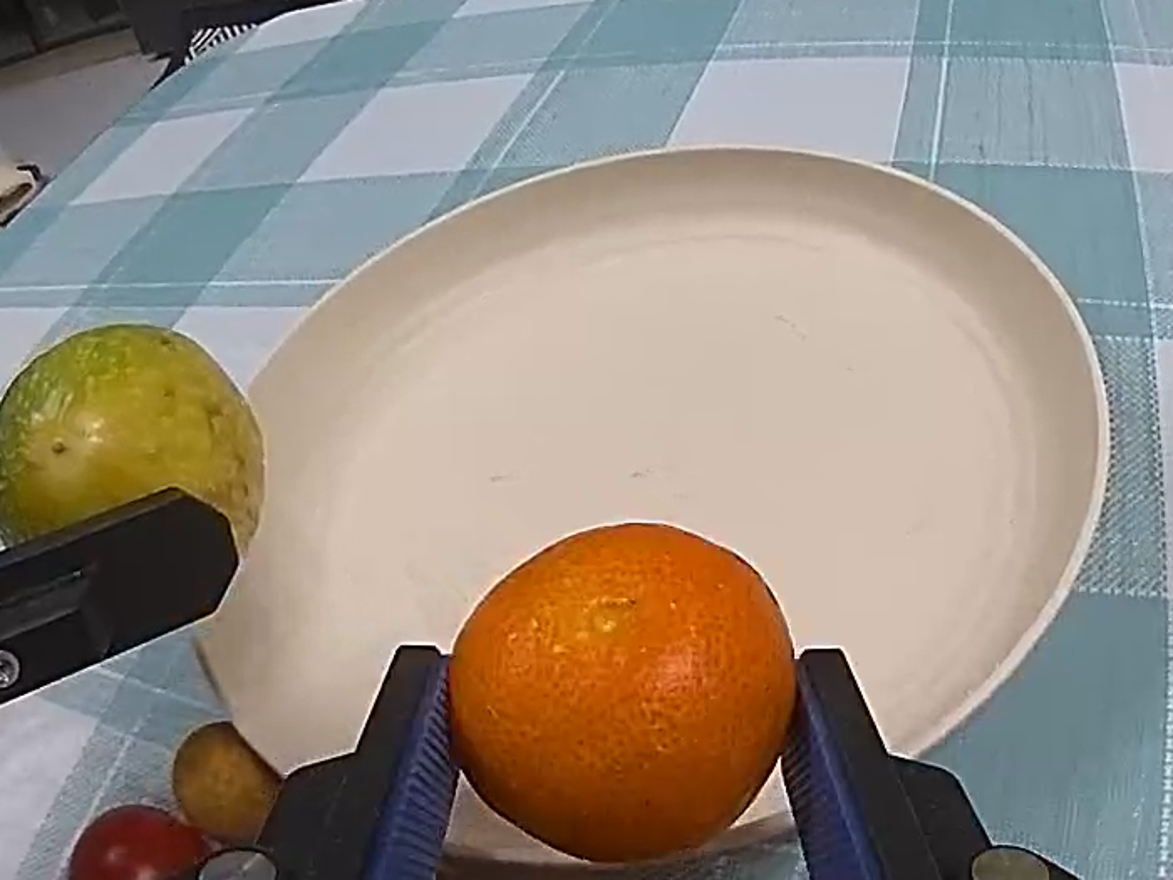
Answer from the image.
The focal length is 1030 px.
When a scanner sweeps this picture from top to bottom, does it reach the small yellow fruit at pixel x=227, y=775 later than the green fruit at pixel x=126, y=428?

yes

In image coordinates where x increases rightward, what sign, positive or negative, does the horizontal displacement from the orange at pixel x=619, y=691 to the small yellow fruit at pixel x=227, y=775 have?

negative

If the orange at pixel x=619, y=691 got shoved toward the small yellow fruit at pixel x=227, y=775, would it move to the right from the camera's view?

no

With depth measured from the camera, does `depth(the small yellow fruit at pixel x=227, y=775) > depth(the orange at pixel x=619, y=691)` hold?

yes

Does a leftward nudge carry the green fruit at pixel x=126, y=428 toward the centre or away from the centre of the image?

away from the centre

Pulling a blind down over this picture from the top, which disappears first: the green fruit at pixel x=126, y=428 or the orange at pixel x=619, y=691?

the green fruit

